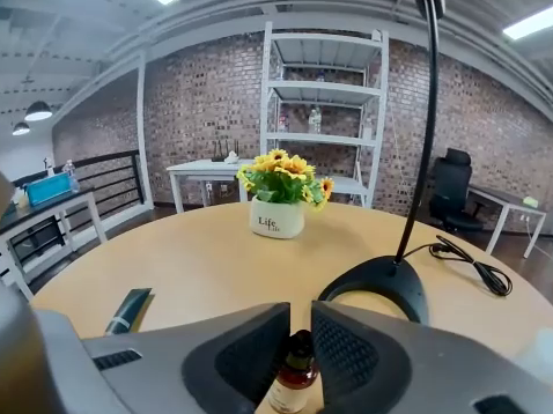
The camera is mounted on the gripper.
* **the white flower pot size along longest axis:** 5 in
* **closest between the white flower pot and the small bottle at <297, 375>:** The small bottle
